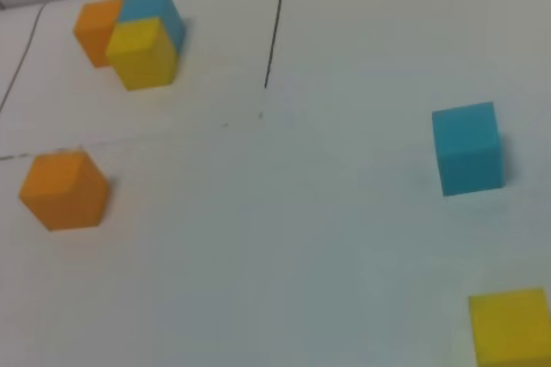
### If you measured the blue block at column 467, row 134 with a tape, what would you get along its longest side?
roughly 5.5 cm

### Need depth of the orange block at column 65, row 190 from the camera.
roughly 47.6 cm

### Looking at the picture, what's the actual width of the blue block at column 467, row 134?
roughly 3.8 cm

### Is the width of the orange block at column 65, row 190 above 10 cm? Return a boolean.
false

